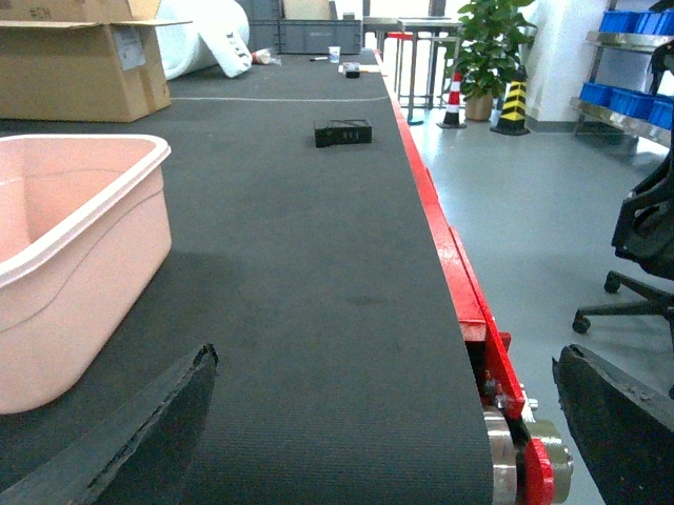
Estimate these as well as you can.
3D distance between the spot at pixel [220, 487] and the spot at pixel [349, 435] (inches): 4
depth at the spot at pixel [623, 225] (inches): 57
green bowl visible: No.
office chair pixel: [649, 231]
more distant: the spot at pixel [166, 436] or the box at [75, 305]: box at [75, 305]
